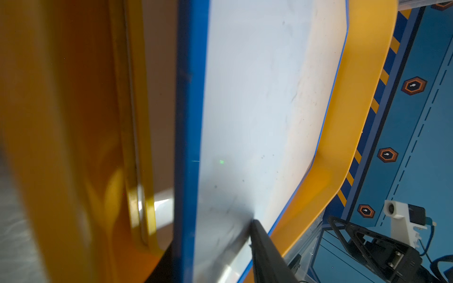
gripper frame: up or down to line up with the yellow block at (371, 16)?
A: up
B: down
A: up
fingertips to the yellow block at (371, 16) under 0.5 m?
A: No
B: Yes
B: Yes
